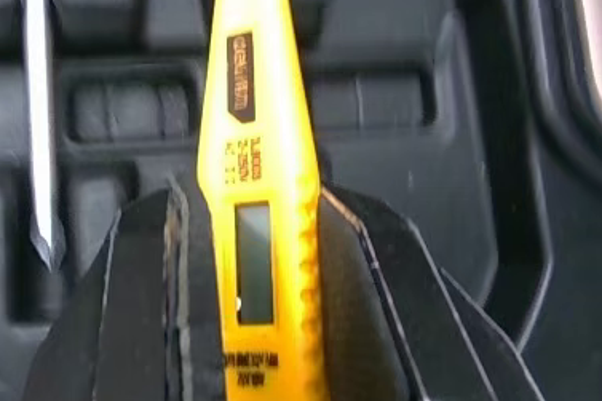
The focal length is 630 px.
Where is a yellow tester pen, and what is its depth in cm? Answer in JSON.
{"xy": [246, 77], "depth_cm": 10.0}
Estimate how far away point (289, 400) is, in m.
0.085
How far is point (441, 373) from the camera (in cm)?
6.0
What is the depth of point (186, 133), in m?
0.120
